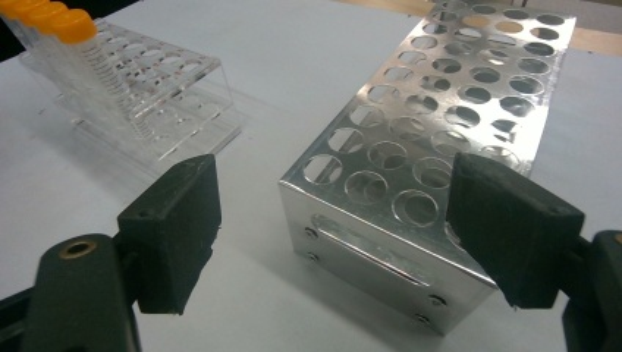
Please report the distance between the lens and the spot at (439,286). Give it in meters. About 0.14 meters.
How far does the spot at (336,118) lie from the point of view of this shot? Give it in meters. About 0.18 meters.
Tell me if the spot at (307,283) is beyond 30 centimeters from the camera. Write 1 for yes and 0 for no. 0
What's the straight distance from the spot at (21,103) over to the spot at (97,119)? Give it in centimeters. About 16 centimeters.
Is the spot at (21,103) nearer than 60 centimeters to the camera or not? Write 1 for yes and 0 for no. 1
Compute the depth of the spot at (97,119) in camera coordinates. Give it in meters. About 0.26 meters.
